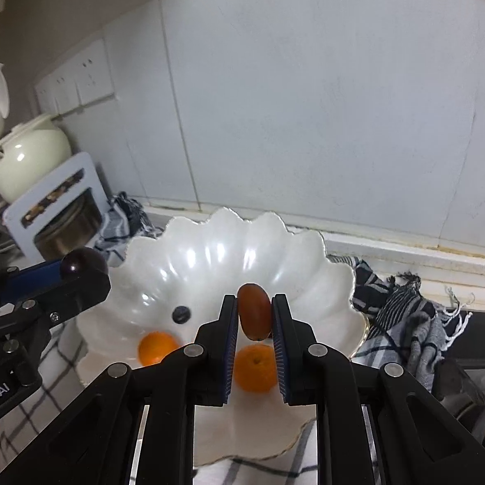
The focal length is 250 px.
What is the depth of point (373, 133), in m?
0.221
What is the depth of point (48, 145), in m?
0.278
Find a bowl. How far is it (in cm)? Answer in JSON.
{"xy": [201, 255], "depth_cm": 31.8}
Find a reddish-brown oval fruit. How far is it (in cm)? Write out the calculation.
Location: (254, 314)
Endpoints: (253, 283), (256, 341)
Span in the image = sqrt((256 - 253)^2 + (341 - 283)^2) = 58 px
Real span ≈ 2.9 cm
Depth = focal length * real span / span in the image = 250 * 2.9 / 58 = 12.5 cm
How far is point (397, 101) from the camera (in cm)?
18.9
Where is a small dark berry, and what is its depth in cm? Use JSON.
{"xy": [181, 314], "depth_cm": 26.8}
